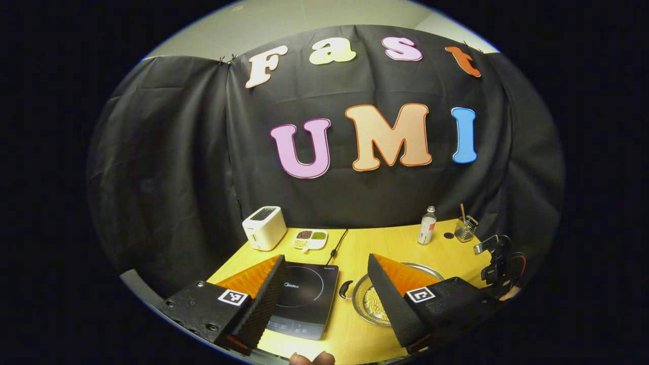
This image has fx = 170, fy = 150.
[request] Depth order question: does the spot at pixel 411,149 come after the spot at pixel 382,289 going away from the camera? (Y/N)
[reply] Y
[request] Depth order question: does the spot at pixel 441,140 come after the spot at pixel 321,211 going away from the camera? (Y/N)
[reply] N
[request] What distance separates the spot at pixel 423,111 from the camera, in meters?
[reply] 0.52 m
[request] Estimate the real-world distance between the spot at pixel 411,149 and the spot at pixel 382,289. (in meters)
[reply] 0.65 m
